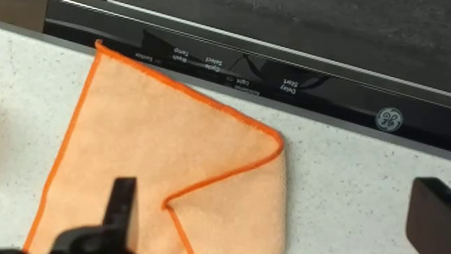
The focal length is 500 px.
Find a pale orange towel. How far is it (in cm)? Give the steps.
Location: (153, 133)
Opposite edges: (59, 149), (284, 234)
Size in pixels = √((284 - 59)² + (234 - 149)²) = 241 px
Physical size ≈ 19.8 cm
Depth = focal length · physical size / size in pixels = 500 · 19.8 / 241 = 41.1 cm
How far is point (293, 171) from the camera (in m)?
0.386
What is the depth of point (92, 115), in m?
0.411
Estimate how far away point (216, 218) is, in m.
0.404
